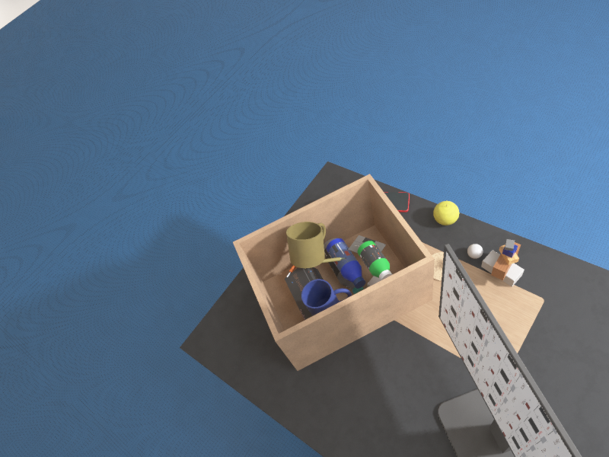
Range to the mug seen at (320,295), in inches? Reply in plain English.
The z-distance from the camera to the mug seen at (320,295) is 45.2 in.
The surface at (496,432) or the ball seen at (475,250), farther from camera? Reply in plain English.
For the surface at (496,432) versus the ball seen at (475,250), the deeper object is the ball seen at (475,250).
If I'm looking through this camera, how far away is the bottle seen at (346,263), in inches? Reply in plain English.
Seen from the camera, the bottle seen at (346,263) lies at a depth of 46.1 in.
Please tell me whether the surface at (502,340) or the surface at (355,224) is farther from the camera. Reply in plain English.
Comparing the surface at (502,340) with the surface at (355,224), the object at greater depth is the surface at (355,224).
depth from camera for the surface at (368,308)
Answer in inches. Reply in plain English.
The distance from the camera to the surface at (368,308) comes out to 42.3 in.
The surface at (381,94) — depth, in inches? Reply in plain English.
The distance from the camera to the surface at (381,94) comes out to 104.3 in.
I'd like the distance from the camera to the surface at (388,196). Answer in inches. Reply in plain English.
Along the camera's viewing axis, the surface at (388,196) is 55.4 in out.
